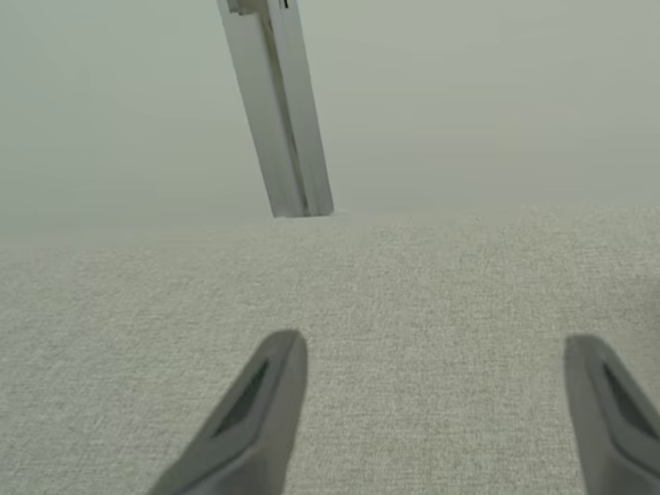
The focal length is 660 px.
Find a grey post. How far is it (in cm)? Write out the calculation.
Pixel: (254, 23)
Edge pixels: (223, 24), (301, 9)
Size in the image = √((301 − 223)² + (24 − 9)²) = 79 px
Physical size ≈ 8.3 cm
Depth = focal length × physical size ÷ size in the image = 660 × 8.3 ÷ 79 = 69.3 cm
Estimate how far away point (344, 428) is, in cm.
26.5
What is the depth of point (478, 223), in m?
0.428
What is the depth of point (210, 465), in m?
0.082
